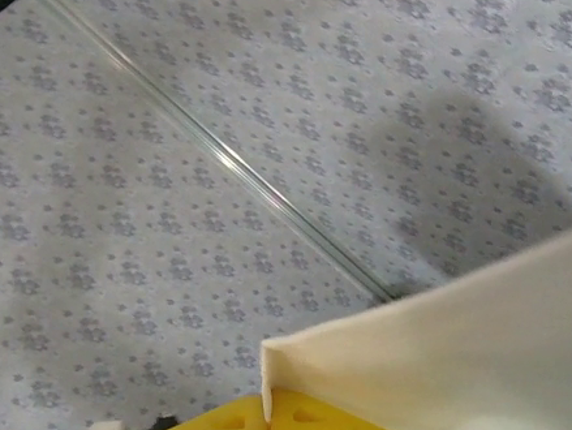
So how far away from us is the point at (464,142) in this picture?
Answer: 29.0 inches.
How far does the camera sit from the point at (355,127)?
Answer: 32.0 inches.
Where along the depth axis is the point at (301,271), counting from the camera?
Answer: 41.4 inches.
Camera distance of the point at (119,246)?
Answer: 33.6 inches.
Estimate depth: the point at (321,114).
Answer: 32.5 inches.
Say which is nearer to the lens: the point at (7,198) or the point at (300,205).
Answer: The point at (7,198).
